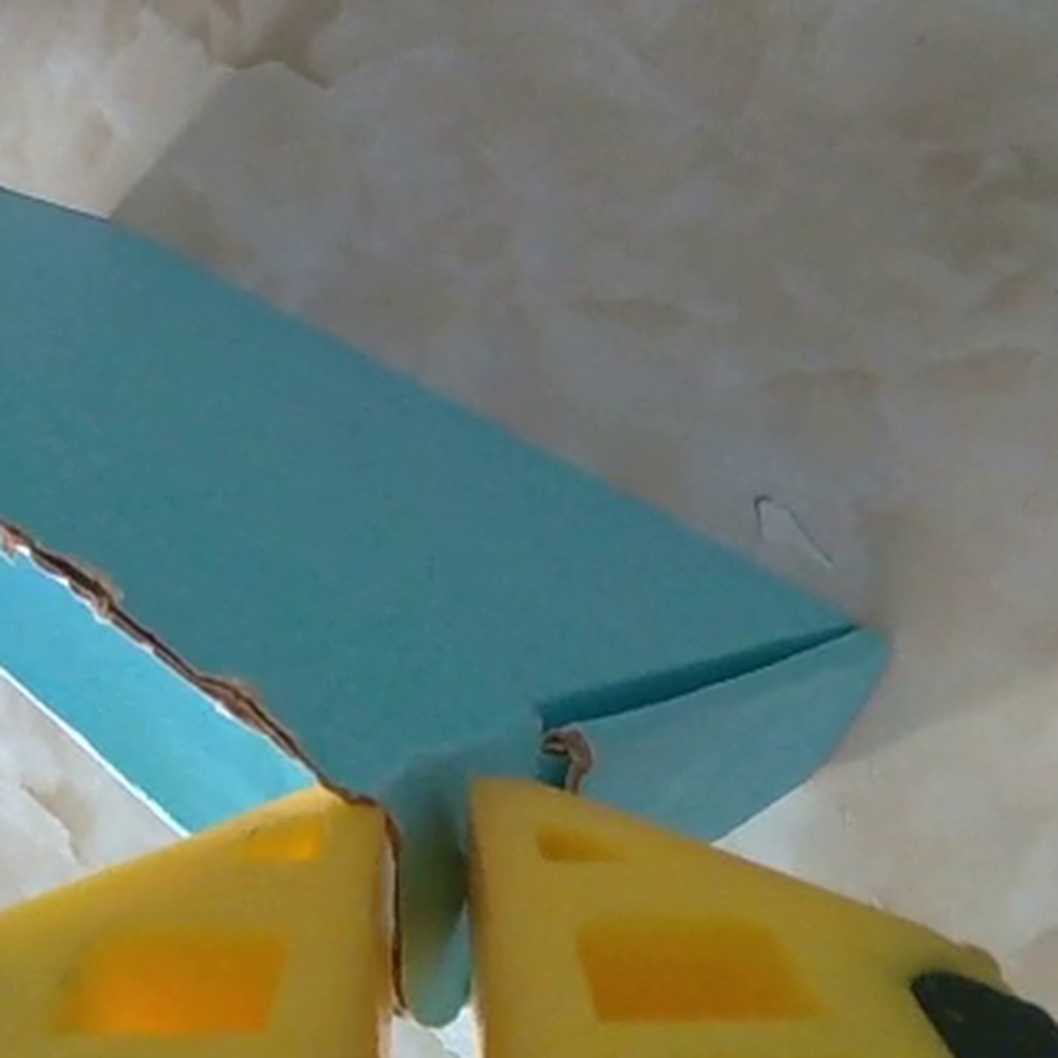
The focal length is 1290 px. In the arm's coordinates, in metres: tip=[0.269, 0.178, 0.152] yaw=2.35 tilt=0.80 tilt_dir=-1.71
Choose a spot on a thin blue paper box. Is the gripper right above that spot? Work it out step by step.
Thin blue paper box: pixel (269, 569)
Spot straight below the gripper: (697, 746)
Gap right in the image: about -0.023 m
Gap up in the image: about 0.020 m
Image right, in the arm's axes = (cos(yaw), sin(yaw)) = (cos(2.35), sin(2.35)) = (-0.703, 0.711)
Image up, in the arm's axes = (-sin(yaw), cos(yaw)) = (-0.711, -0.703)
Move = gap right * image right + gap up * image up = -0.023 * (-0.703, 0.711) + 0.020 * (-0.711, -0.703) = (0.002, -0.030) m
Target = tip + move = (0.269, 0.178) + (0.002, -0.030) = (0.271, 0.148) m
Distance to move = sqrt(0.002^2 + (-0.030)^2) = 0.030 m
Lined up (within 0.02 m)? 0.030 >= 0.02, so no
